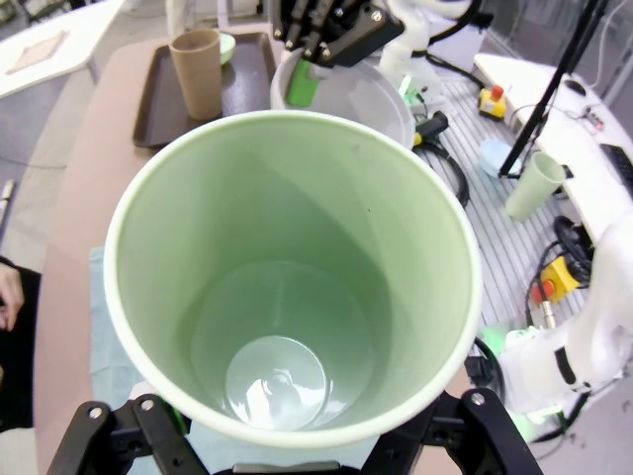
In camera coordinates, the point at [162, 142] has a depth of 60cm.
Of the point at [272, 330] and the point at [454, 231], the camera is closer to the point at [454, 231].
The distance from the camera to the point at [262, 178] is 12cm.
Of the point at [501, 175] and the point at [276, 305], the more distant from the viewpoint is the point at [501, 175].
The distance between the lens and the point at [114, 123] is 63cm.
